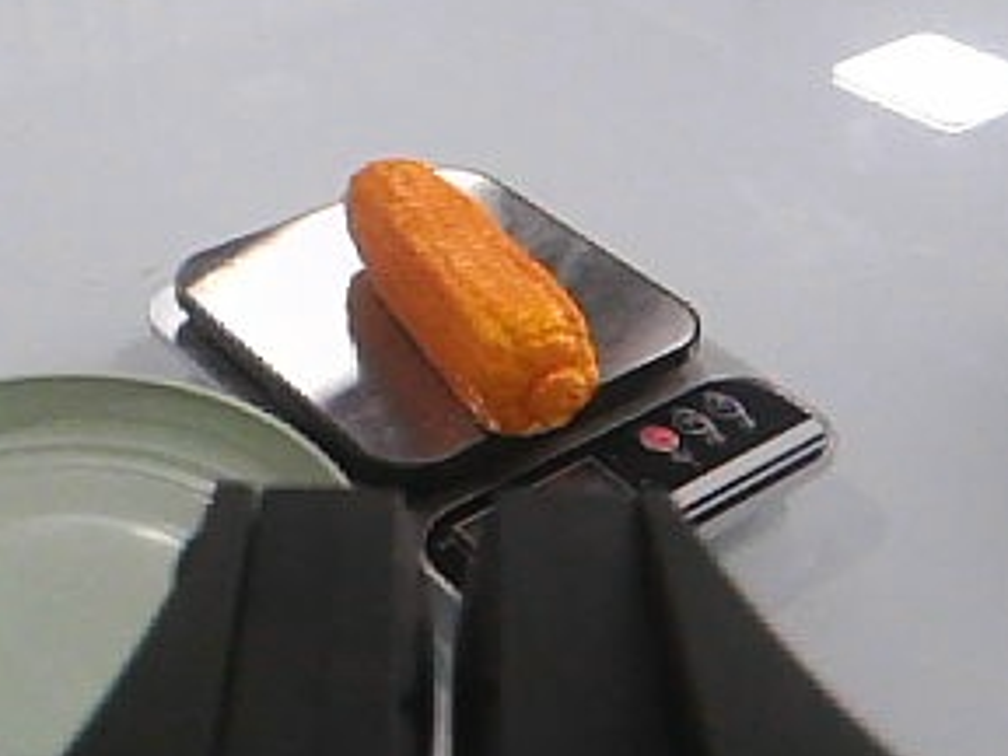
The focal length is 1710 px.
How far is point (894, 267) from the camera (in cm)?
67.2
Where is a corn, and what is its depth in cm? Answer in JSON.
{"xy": [488, 313], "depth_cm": 50.5}
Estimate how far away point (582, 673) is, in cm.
9.3
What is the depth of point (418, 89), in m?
0.80
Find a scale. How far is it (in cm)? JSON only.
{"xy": [278, 313], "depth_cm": 56.5}
